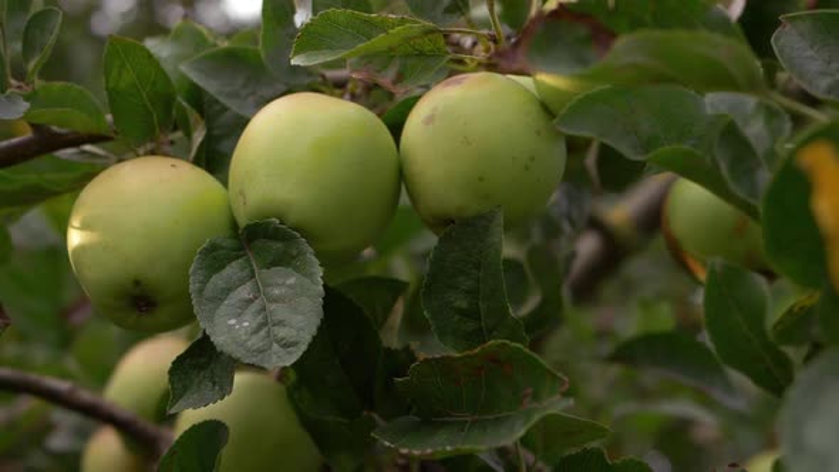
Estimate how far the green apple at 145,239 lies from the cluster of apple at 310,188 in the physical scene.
7 centimetres
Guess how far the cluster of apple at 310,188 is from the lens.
61 centimetres
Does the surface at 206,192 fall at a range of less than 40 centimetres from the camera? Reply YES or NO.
NO
